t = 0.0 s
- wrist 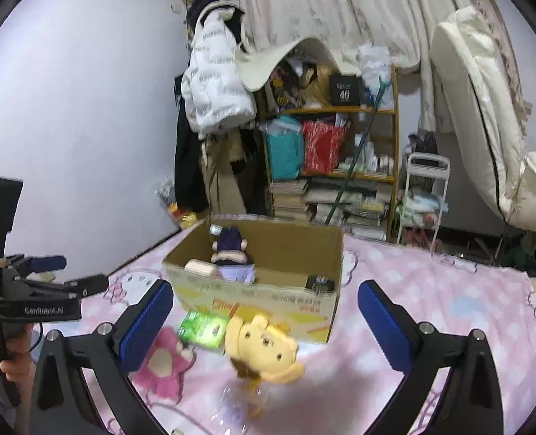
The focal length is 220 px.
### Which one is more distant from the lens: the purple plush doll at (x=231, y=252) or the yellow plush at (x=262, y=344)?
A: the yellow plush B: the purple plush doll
B

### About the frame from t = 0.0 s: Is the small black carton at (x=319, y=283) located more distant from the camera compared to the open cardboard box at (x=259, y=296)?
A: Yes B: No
A

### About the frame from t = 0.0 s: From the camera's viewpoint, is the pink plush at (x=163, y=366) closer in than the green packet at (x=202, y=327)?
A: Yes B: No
A

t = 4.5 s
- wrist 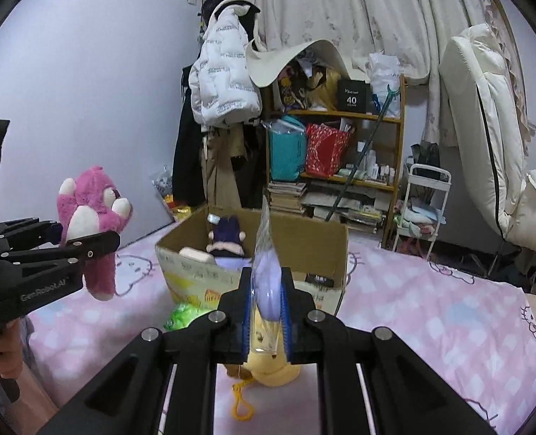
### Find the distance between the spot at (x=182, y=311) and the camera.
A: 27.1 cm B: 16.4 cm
A

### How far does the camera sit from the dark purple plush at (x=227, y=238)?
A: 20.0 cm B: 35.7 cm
B

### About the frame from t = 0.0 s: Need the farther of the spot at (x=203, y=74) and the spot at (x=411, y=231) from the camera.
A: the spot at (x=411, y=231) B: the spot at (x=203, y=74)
A

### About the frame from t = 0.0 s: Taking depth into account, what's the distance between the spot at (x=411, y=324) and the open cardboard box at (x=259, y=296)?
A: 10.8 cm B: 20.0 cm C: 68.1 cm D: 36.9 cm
B

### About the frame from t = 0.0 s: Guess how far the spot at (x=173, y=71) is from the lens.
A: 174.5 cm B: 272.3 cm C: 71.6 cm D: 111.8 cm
D

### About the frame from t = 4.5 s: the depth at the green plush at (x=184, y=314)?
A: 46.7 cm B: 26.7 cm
B

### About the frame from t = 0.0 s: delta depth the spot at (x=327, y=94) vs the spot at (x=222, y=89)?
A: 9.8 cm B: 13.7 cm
B

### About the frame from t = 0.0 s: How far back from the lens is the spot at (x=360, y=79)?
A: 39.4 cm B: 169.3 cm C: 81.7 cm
C

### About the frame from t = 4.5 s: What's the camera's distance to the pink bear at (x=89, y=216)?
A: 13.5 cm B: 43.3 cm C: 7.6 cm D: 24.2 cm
A

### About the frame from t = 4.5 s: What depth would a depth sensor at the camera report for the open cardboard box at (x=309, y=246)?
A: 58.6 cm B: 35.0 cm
B

